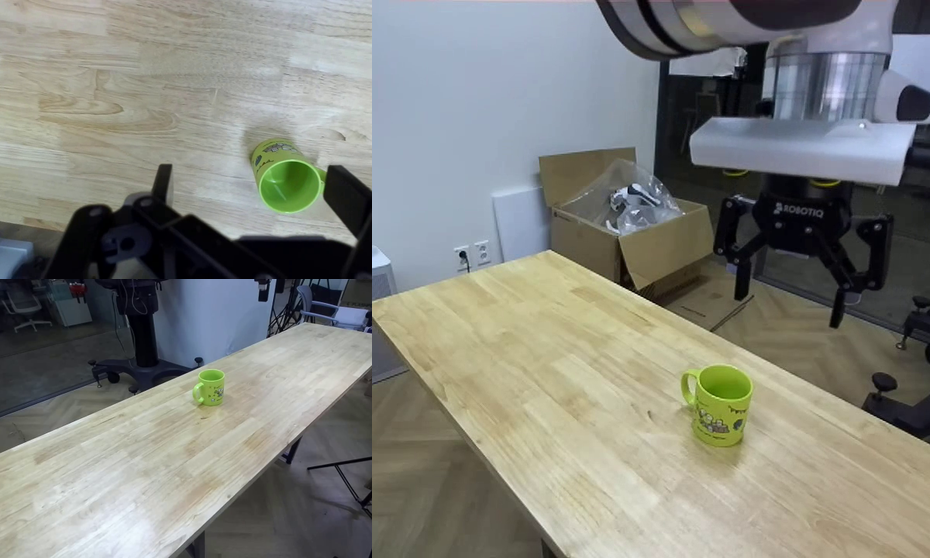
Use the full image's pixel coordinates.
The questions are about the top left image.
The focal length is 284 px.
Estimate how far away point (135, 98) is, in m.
0.467
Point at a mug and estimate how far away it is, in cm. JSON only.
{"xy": [277, 162], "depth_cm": 38.9}
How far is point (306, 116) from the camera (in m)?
0.461
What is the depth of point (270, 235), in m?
0.539
